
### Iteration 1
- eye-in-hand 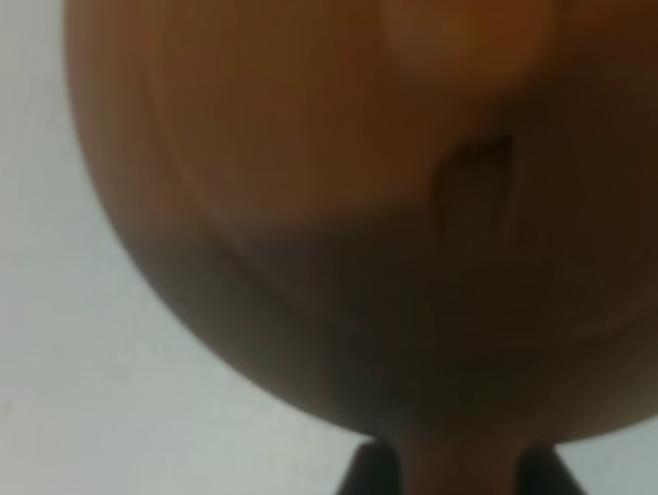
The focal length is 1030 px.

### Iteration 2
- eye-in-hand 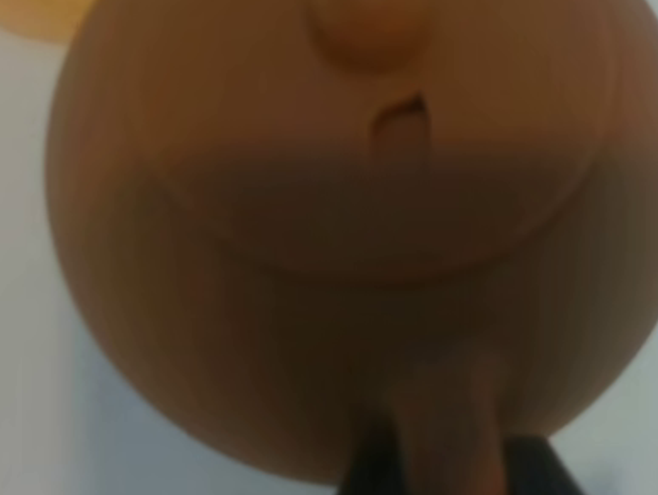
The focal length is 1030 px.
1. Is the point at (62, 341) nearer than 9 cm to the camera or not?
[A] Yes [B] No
B
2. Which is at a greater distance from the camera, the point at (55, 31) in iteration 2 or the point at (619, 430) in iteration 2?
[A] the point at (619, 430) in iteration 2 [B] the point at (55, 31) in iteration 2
A
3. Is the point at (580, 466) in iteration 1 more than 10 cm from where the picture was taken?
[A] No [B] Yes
B
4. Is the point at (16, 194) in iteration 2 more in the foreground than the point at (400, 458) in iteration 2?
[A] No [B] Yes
A
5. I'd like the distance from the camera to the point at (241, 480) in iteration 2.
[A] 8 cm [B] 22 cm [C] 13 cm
B
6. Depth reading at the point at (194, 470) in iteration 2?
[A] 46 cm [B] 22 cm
B
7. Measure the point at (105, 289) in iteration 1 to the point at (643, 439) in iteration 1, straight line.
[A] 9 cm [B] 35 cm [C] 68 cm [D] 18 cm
A
